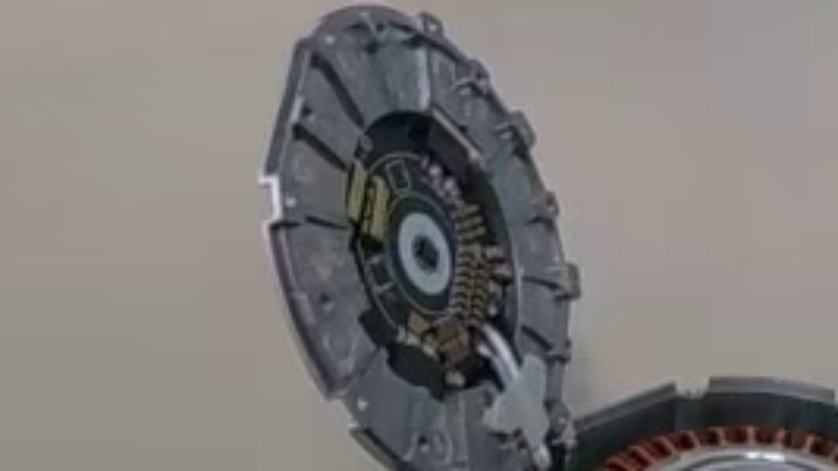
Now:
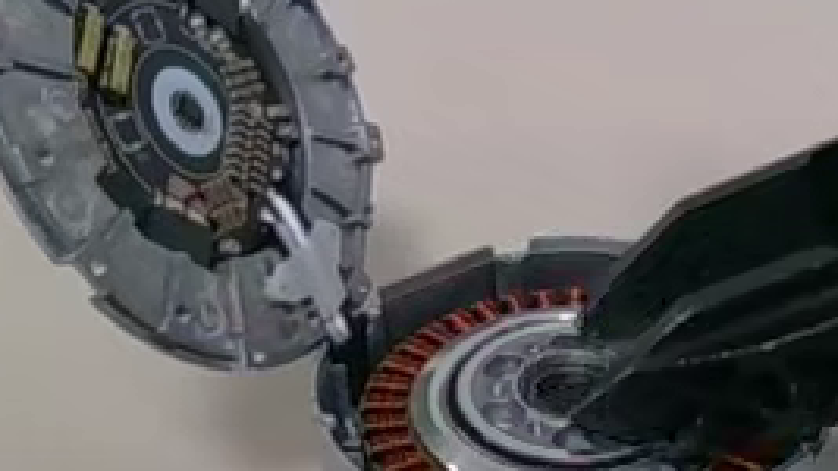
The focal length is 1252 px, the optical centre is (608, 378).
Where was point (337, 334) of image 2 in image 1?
[541, 462]
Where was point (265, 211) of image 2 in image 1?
[482, 345]
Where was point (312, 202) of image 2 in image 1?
[522, 338]
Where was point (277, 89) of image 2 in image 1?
[495, 232]
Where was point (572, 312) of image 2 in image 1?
[751, 450]
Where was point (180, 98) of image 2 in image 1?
[420, 242]
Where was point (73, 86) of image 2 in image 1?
[344, 235]
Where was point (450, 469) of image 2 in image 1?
out of view
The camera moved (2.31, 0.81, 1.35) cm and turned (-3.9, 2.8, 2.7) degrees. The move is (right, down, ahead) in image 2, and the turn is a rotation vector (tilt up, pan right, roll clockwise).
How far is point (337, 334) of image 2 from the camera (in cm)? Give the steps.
Same point in image 1: (541, 462)
Lens distortion: small
Corrected for the turn = (541, 462) rotated by (3.9, -2.8, -2.7) degrees = (482, 381)
Parallax in x = 482 − 337 = 145 px
Pixels from centre = 482 − 608 = -126 px
Depth = (focal length × move right − pixels from centre × move ahead) / parallax = (1252 × 2.31 − (-126) × 1.35) / 145 = (2892.12 − (-170.1)) / 145 = 3062.22 / 145 = 21.1 cm
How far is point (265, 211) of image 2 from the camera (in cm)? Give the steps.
Same point in image 1: (482, 345)
Lens distortion: small
Corrected for the turn = (482, 345) rotated by (3.9, -2.8, -2.7) degrees = (416, 266)
Parallax in x = 416 − 265 = 151 px
Pixels from centre = 416 − 608 = -192 px
Depth = (focal length × move right − pixels from centre × move ahead) / parallax = (1252 × 2.31 − (-192) × 1.35) / 151 = (2892.12 − (-259.2)) / 151 = 3151.32 / 151 = 20.9 cm
